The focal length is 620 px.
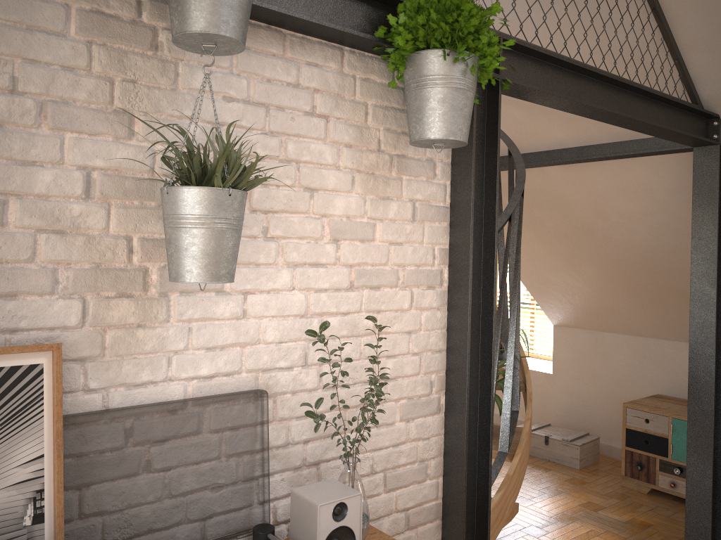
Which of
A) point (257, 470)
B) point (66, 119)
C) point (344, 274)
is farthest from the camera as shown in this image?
point (344, 274)

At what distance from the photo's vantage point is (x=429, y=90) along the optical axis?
1748mm

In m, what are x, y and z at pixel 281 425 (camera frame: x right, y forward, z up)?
(-0.22, 1.71, -0.50)

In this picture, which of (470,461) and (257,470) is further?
(470,461)

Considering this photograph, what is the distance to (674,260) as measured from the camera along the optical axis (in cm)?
430

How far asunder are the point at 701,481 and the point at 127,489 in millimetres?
3034

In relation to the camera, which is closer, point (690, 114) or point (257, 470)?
point (257, 470)

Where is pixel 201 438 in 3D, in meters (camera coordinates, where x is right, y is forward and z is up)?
(-0.39, 1.55, -0.48)

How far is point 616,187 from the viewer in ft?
13.3

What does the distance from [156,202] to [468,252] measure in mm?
1019

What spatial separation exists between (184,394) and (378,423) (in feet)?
1.77

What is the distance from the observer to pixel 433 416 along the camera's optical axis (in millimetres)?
2083

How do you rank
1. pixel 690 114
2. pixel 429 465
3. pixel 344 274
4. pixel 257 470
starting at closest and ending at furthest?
pixel 257 470, pixel 344 274, pixel 429 465, pixel 690 114

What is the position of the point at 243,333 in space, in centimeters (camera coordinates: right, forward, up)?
(-31, 164, -24)

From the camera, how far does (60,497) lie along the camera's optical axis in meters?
1.26

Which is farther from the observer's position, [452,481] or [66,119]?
[452,481]

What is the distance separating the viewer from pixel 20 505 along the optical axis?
1.23m

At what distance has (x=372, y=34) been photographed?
1823 millimetres

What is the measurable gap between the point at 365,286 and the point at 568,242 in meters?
3.31

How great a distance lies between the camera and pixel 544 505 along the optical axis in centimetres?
435

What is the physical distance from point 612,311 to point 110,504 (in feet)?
15.3

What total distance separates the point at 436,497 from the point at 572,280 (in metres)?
3.47

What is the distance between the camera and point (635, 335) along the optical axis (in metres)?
5.31
